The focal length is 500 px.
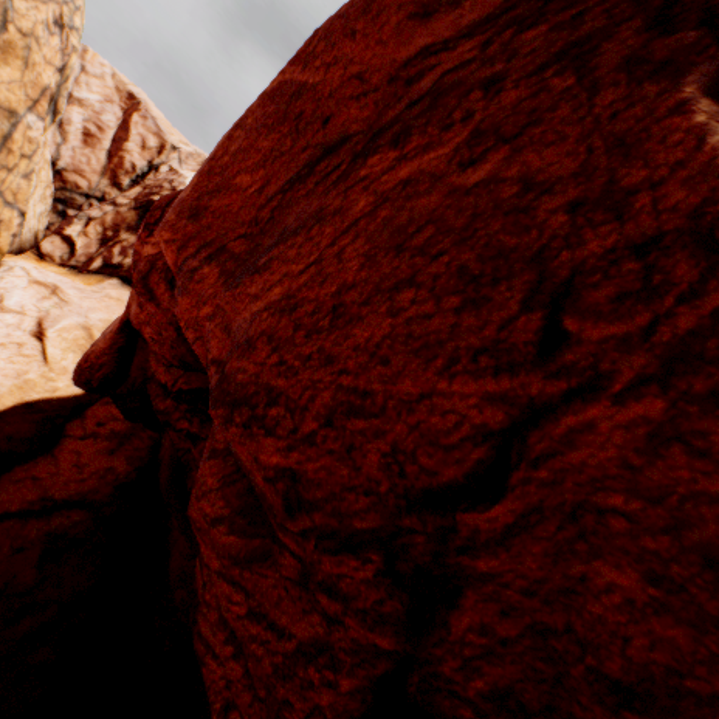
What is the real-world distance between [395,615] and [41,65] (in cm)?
2486

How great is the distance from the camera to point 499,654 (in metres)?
3.50

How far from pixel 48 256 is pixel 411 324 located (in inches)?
1124

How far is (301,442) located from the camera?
3.86m

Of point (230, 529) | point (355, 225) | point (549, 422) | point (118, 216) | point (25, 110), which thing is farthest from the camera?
point (118, 216)

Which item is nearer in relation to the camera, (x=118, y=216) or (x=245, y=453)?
(x=245, y=453)

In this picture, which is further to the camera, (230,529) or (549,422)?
(230,529)

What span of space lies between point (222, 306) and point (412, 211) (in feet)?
7.45

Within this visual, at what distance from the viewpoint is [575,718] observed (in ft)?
10.9

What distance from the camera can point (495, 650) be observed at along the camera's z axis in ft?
11.5

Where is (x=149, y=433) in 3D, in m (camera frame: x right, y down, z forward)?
(-8.87, 2.99, 20.88)

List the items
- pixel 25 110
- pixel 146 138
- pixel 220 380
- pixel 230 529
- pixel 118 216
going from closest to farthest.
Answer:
pixel 220 380, pixel 230 529, pixel 25 110, pixel 118 216, pixel 146 138

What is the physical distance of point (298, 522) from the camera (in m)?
4.03

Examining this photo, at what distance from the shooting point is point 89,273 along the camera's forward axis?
24681mm

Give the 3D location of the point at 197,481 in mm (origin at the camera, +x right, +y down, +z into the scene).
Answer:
(-1960, 1425, 6060)

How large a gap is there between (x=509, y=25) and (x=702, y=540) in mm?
4177

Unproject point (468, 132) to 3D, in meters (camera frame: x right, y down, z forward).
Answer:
(0.87, -1.83, 3.85)

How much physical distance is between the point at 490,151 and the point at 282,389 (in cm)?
245

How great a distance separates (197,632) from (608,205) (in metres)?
5.94

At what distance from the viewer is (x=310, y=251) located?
4.23 m

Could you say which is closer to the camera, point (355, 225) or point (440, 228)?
point (440, 228)

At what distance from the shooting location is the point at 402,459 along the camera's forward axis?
11.4ft

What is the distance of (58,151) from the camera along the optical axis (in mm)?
34047
